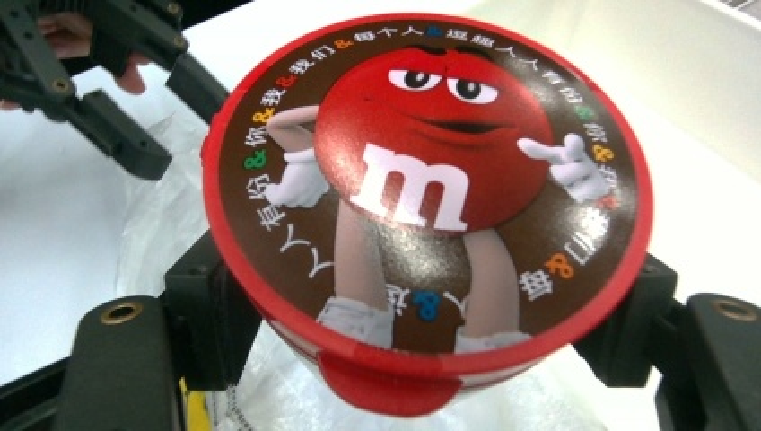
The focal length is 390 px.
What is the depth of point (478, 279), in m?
0.061
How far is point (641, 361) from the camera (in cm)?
7.5
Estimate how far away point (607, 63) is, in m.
0.306
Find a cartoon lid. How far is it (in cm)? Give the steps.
Location: (426, 184)
Opposite edges: (205, 184), (648, 184)
Size in the image = 648 − 205 = 443 px
Real size ≈ 8.0 cm
Distance from the camera = focal length × real size / size in the image = 390 × 8.0 / 443 = 7.0 cm
